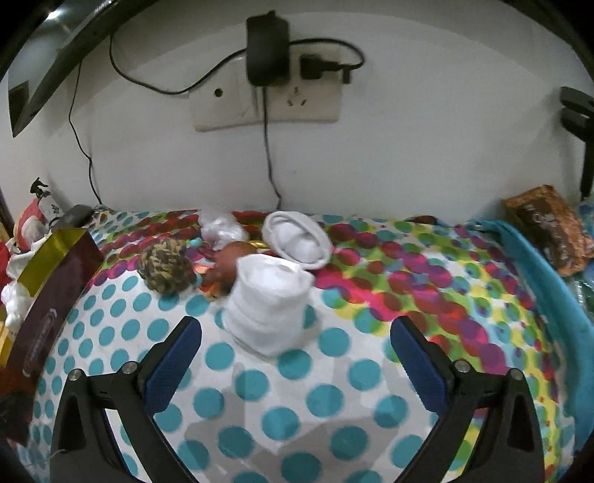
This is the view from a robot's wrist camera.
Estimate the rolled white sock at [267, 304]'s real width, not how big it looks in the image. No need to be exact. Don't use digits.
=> forty-nine millimetres
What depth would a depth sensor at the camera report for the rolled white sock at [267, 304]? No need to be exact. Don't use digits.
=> one hundred nineteen millimetres
